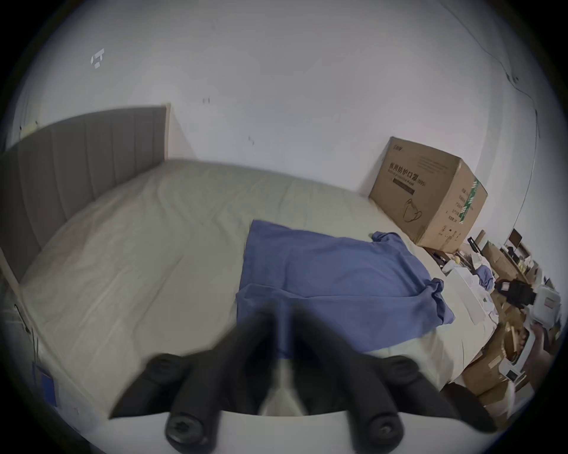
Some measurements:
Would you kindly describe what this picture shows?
A wide-angle view from a gripper shows a bed with a pale cover, a piece of blue fabric spread on it, a cardboard box near the wall, and assorted clutter to the right.
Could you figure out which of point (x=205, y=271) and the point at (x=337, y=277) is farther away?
The point at (x=337, y=277).
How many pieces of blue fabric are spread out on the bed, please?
Just one.
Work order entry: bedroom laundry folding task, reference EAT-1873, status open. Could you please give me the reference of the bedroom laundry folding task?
The reference is EAT-1873.
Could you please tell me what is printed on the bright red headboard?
The headboard is grey, not red.
